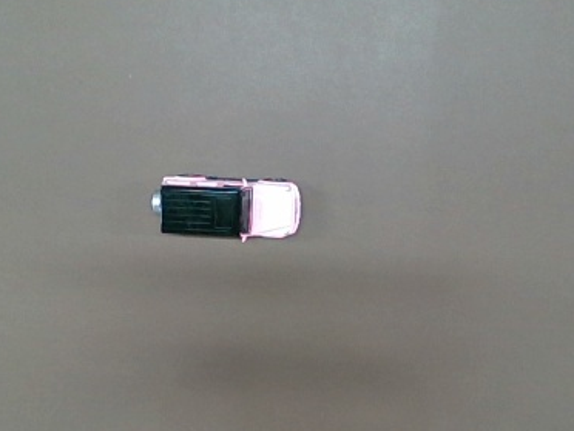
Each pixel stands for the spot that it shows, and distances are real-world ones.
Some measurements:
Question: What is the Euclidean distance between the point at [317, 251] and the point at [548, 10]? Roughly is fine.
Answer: It's about 29 centimeters.

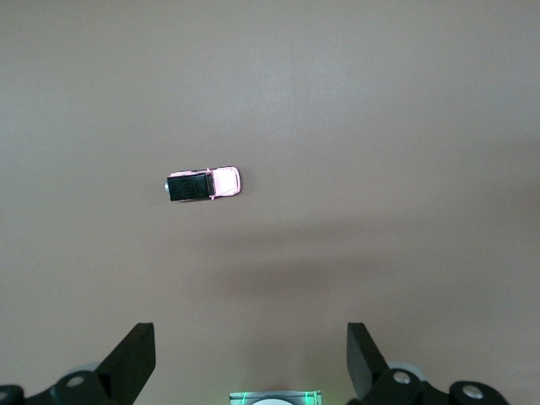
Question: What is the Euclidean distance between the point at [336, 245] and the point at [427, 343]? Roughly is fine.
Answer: It's about 28 centimeters.

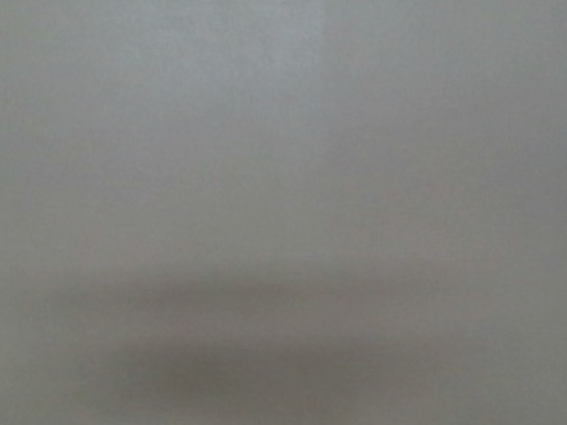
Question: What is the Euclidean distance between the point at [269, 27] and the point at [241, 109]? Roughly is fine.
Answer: It's about 8 centimeters.

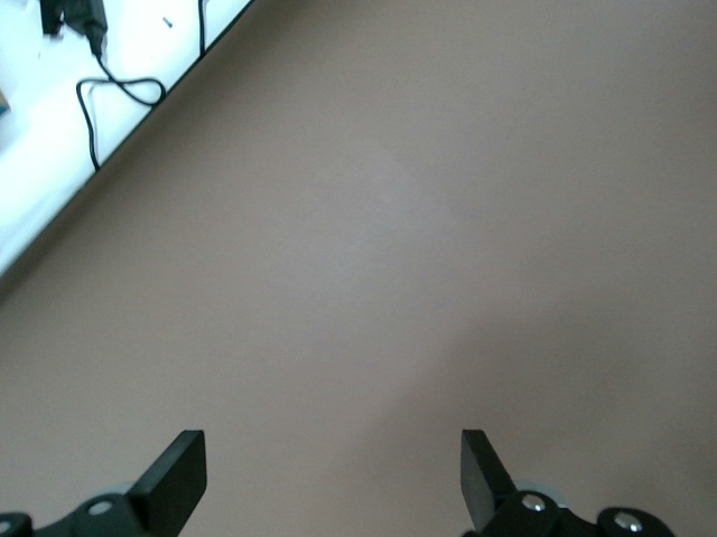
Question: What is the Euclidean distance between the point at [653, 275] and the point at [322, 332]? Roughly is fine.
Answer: It's about 43 centimeters.

